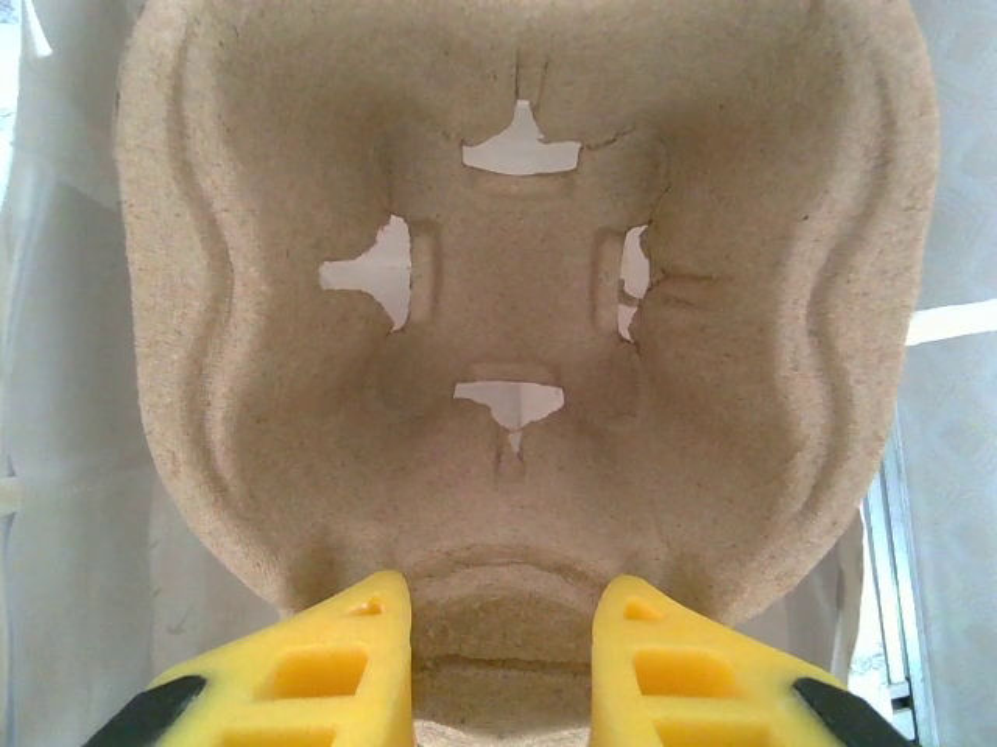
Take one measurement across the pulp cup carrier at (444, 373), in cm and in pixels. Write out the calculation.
Physical size: about 10.3 cm
Edge pixels: (137, 373), (898, 373)
Size in pixels = 898 - 137 = 761 px
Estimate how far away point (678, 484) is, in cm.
10.3
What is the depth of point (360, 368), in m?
0.117
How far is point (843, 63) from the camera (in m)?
0.078
